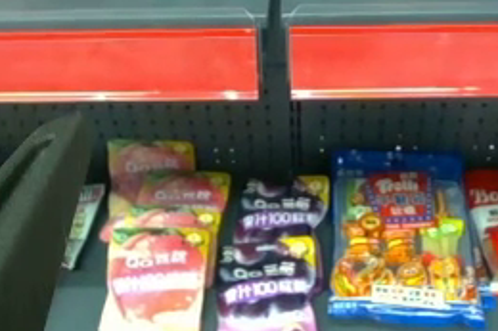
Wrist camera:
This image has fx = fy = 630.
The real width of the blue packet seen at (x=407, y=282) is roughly 14.7 cm.
